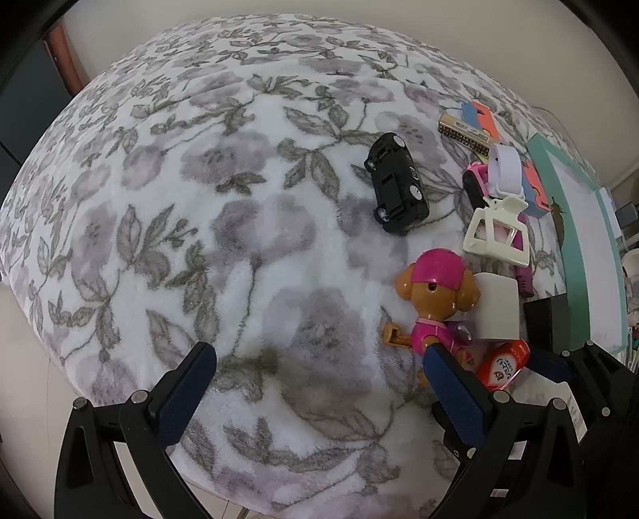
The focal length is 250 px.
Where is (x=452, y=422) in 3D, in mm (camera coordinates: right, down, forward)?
(53, 59, 74)

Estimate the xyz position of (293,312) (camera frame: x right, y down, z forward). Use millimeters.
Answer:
(-14, 21, 138)

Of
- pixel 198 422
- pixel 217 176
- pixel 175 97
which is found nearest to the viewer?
pixel 198 422

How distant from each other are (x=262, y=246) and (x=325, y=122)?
127 mm

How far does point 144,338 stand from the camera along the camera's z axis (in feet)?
0.411

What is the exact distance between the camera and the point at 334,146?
175 millimetres

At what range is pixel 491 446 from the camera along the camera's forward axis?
4.1 centimetres

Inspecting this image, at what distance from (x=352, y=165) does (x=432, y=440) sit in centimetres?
20.2

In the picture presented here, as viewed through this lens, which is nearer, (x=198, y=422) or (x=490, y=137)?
(x=198, y=422)

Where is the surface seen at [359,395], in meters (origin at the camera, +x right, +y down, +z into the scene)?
(0.024, 0.069, 0.127)

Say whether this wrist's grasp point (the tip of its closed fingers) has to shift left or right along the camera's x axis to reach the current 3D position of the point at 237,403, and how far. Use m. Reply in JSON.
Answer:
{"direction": "left", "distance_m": 0.046}

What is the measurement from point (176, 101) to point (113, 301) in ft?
0.716

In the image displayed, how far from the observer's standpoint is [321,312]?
13.9cm

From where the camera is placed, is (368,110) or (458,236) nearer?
(458,236)

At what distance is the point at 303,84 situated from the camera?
7.82 inches

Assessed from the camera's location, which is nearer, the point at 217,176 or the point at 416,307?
the point at 416,307

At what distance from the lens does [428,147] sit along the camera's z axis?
18.7 centimetres

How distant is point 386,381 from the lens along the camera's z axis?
13.0 cm

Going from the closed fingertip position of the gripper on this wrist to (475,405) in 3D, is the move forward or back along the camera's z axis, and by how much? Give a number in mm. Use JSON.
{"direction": "back", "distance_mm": 69}

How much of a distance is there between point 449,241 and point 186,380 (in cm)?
18.0

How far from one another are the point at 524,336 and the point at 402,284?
132 mm

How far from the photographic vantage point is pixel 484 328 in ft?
0.395

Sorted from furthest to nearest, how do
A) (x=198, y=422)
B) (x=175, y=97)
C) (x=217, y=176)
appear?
(x=175, y=97), (x=217, y=176), (x=198, y=422)

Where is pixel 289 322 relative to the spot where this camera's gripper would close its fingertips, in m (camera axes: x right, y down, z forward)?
(-0.016, -0.008, 0.005)

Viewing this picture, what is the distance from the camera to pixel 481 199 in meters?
0.159

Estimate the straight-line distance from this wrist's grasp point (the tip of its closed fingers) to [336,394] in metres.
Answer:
0.035

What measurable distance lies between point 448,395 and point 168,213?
0.651 ft
